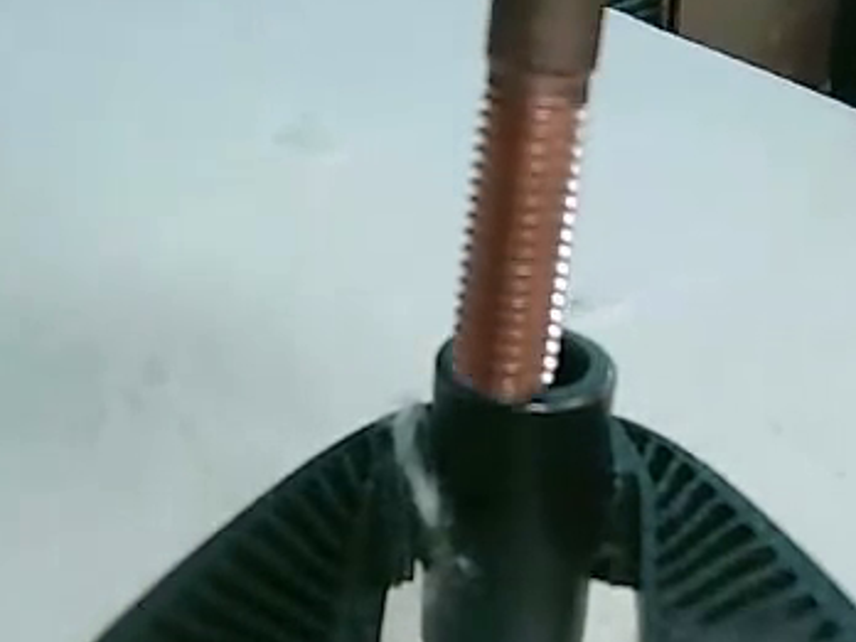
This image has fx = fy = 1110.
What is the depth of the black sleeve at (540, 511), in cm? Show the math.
True size ~ 2.2 cm
Edge pixels: (416, 511), (611, 511)
Size in the image = 611 - 416 = 195 px
Distance from the camera = focal length * true size / size in the image = 1110 * 2.2 / 195 = 12.5 cm
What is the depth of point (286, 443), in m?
0.284
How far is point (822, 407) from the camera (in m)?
0.320
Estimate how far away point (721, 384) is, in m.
0.323
